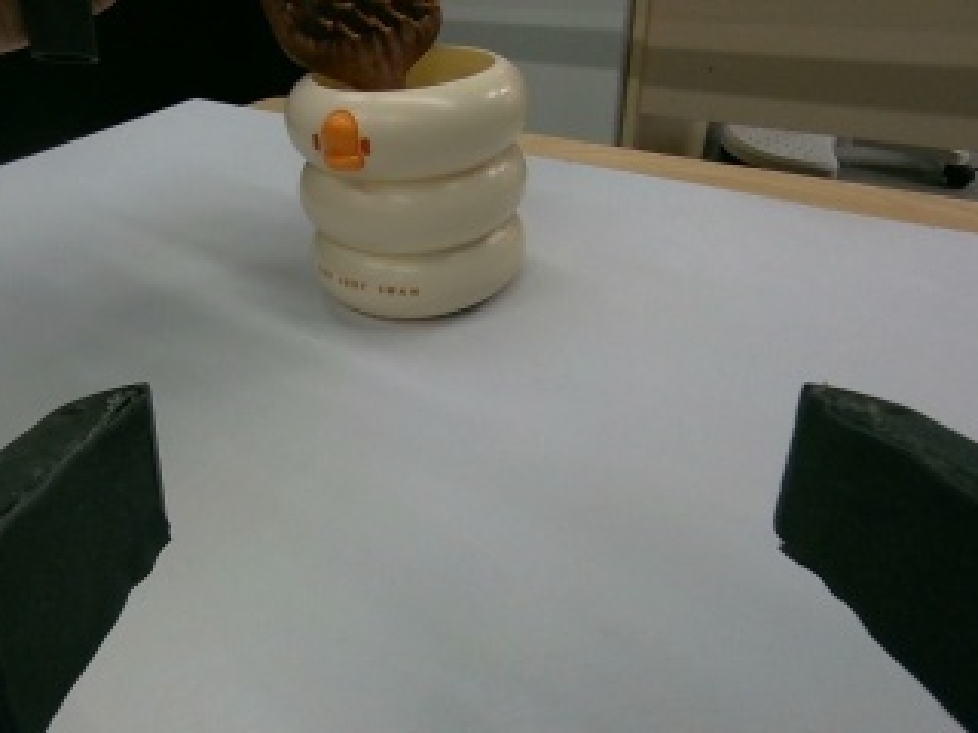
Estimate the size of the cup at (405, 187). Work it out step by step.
True span ≈ 9.7 cm
Endpoints: (303, 209), (524, 163)
Span in the image = √((524 - 303)² + (209 - 163)²) = 226 px
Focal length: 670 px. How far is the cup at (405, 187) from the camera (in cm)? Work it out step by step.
Depth = focal length · true span / span in the image = 670 · 9.7 / 226 = 28.8 cm
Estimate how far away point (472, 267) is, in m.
0.289
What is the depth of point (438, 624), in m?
0.180
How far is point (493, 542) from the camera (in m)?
0.201
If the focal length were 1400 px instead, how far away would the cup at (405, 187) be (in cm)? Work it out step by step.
Depth = focal length · true span / span in the image = 1400 · 9.7 / 226 = 60.1 cm
